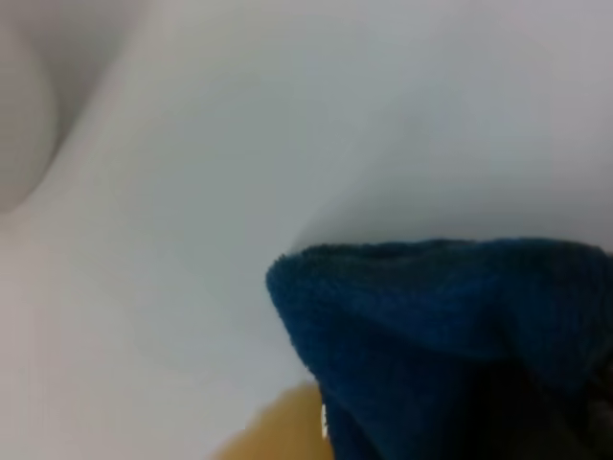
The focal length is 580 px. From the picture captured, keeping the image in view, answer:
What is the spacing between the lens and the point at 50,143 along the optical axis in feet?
0.513

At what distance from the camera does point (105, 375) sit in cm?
14.9

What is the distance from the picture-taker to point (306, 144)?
0.504 feet

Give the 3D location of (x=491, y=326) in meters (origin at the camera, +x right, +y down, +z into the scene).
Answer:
(0.034, 0.016, 0.104)

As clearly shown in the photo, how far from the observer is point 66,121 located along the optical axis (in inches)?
6.28

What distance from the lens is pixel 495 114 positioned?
15.0 centimetres

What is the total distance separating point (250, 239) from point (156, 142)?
37 mm

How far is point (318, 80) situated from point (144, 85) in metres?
0.048

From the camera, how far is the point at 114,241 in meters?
0.154

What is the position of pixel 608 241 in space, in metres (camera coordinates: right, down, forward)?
(0.075, 0.001, 0.143)

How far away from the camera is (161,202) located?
15.5 cm

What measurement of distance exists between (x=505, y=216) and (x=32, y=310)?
12.4 centimetres

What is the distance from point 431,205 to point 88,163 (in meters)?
0.092

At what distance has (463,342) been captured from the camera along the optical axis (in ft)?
0.338

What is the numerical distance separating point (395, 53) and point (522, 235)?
0.189 ft

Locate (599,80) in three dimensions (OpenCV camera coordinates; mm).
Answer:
(76, -39, 149)

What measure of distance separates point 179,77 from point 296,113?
0.111 feet

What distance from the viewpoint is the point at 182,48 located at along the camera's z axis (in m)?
0.161
